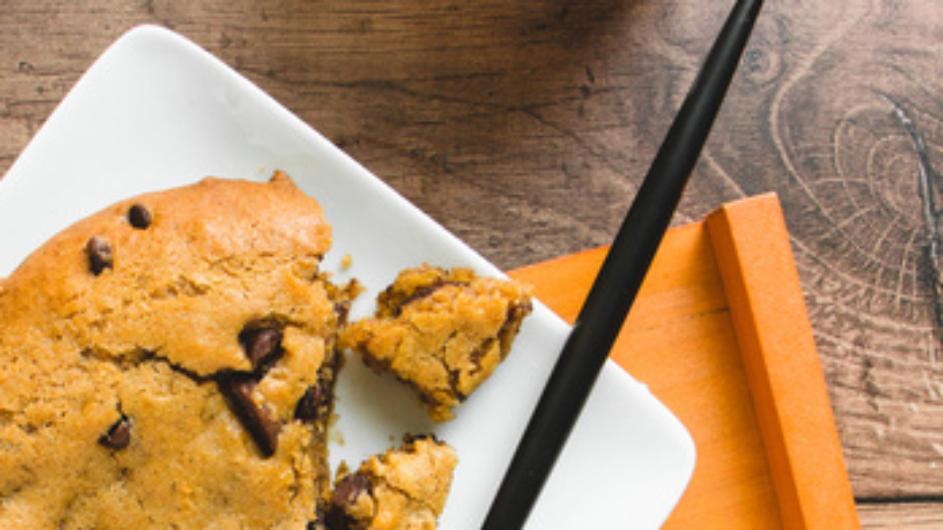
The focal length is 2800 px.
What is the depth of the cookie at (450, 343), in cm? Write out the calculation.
Opposite edges: (527, 290), (427, 408)
Actual span ~ 2.8 cm
Span in the image = sqrt((527 - 427)**2 + (408 - 290)**2) = 155 px
Depth = focal length * actual span / span in the image = 2800 * 2.8 / 155 = 50.6 cm
